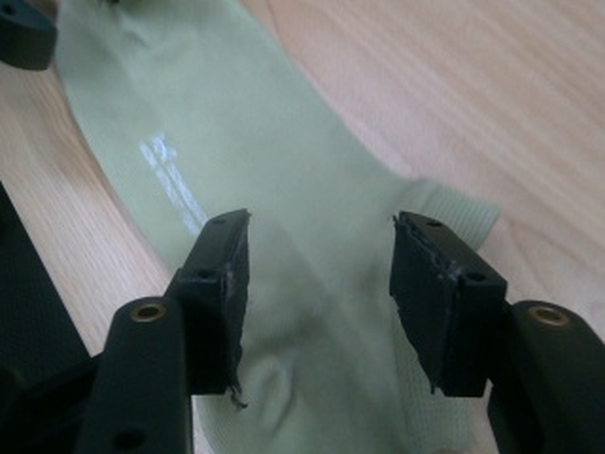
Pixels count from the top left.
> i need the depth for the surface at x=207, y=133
14.2 centimetres
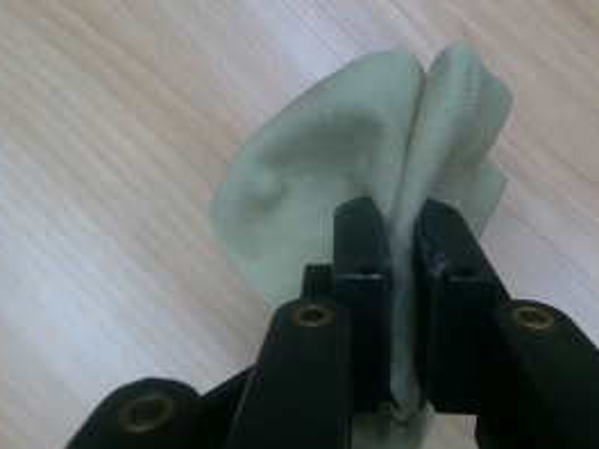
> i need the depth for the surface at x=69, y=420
17.2 centimetres
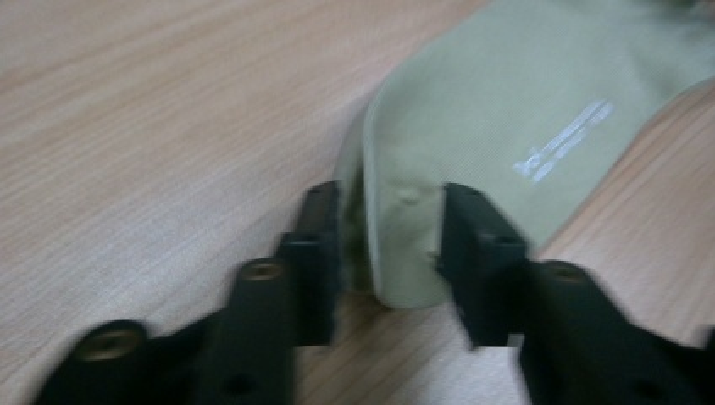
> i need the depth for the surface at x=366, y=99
14.1 centimetres
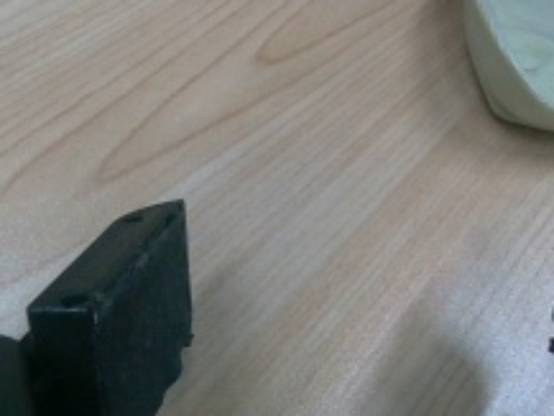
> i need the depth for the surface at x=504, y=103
13.6 centimetres
